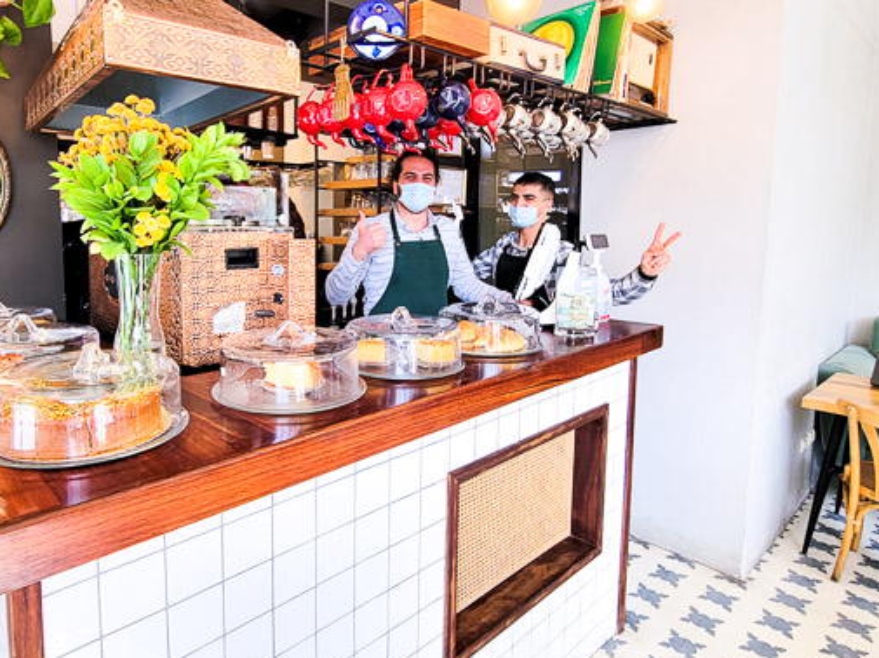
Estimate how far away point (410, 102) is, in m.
1.83
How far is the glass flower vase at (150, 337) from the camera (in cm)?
111.9
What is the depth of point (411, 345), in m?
1.40
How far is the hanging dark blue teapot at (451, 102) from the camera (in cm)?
189.6
